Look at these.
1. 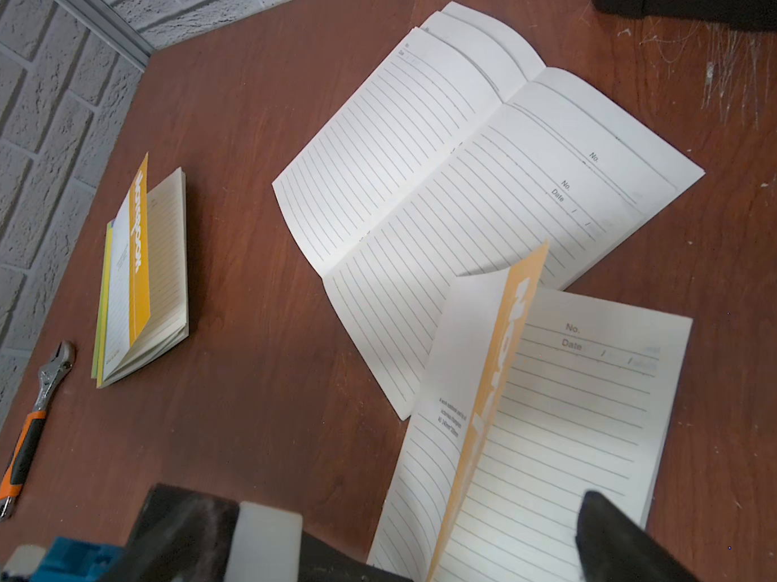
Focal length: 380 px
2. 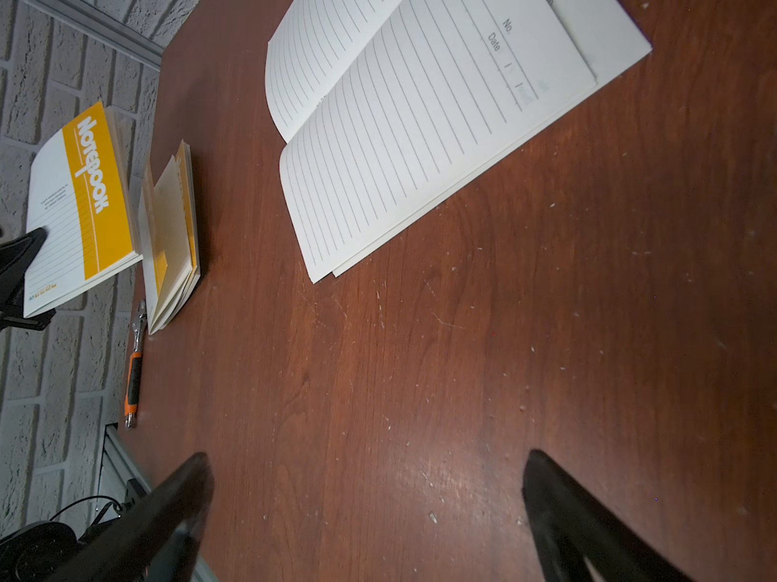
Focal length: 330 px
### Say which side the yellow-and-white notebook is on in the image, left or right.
left

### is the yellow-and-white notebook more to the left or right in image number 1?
right

